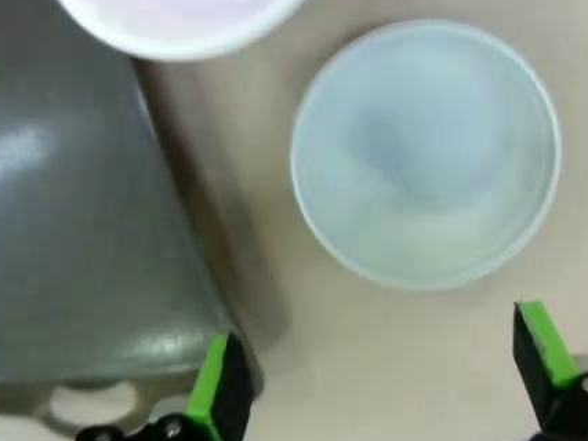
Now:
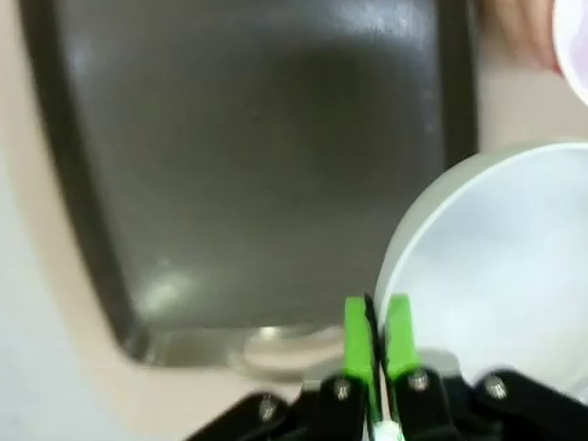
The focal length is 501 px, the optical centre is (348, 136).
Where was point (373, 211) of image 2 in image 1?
[110, 238]
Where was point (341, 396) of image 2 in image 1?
on the gripper
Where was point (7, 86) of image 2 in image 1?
out of view
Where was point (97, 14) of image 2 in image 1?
out of view
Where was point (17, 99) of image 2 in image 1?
out of view
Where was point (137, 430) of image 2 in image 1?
out of view
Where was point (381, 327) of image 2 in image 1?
on the gripper
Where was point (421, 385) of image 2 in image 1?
on the gripper
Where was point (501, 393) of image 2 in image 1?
on the gripper
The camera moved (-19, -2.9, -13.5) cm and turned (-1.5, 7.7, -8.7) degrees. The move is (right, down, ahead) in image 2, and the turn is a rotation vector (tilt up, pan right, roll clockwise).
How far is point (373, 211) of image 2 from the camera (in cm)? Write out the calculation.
Match in image 1: (110, 238)
Lens distortion: too large to triangulate
Depth: about 36.8 cm
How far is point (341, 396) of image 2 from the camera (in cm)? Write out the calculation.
Match in image 1: it moves with the camera, so can't triangulate
Depth: about 9.6 cm
